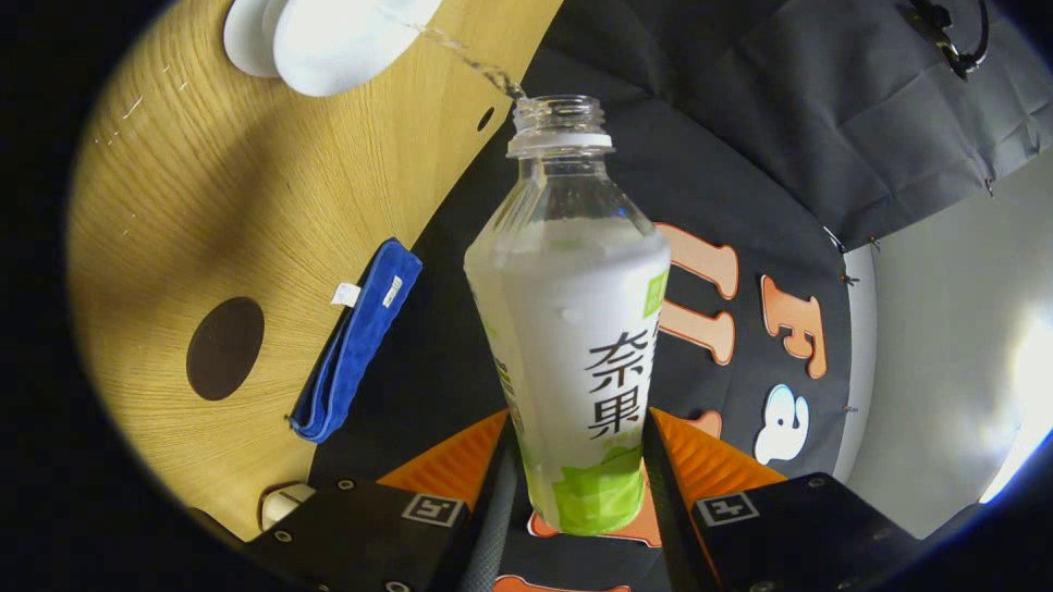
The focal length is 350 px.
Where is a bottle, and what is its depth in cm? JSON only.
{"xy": [567, 258], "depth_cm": 7.1}
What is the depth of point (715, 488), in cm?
7.0
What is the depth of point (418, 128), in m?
0.340
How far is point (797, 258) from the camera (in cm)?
94.0
